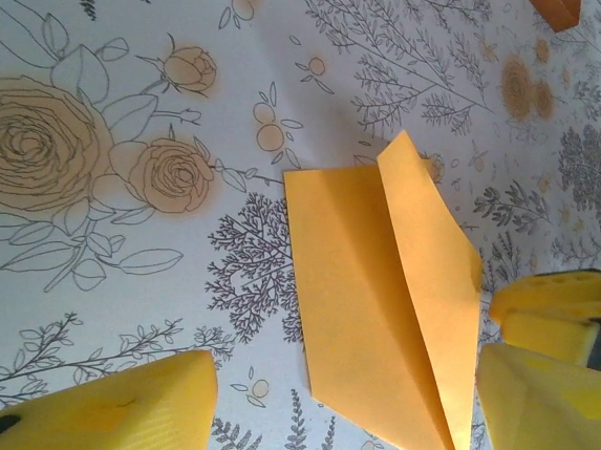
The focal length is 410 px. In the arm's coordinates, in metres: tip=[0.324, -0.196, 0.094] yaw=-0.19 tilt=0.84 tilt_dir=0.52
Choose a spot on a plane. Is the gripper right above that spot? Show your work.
Plane: pixel (367, 291)
Spot straight below the gripper: (212, 320)
Error right in the image ≈ 0.074 m
Error up in the image ≈ 0.005 m
Image right, in the arm's axes = (cos(yaw), sin(yaw)) = (cos(-0.19), sin(-0.19)) = (0.982, -0.189)
Image up, in the arm's axes = (-sin(yaw), cos(yaw)) = (0.189, 0.982)
Move = error right × image right + error up × image up = 0.074 × (0.982, -0.189) + 0.005 × (0.189, 0.982) = (0.074, -0.009) m
Target = tip + move = (0.324, -0.196) + (0.074, -0.009) = (0.398, -0.205) m
Length of the move = √(0.074² + (-0.009)²) = 0.075 m
Lined up (within 0.02 m)? 0.075 ≥ 0.02, so no
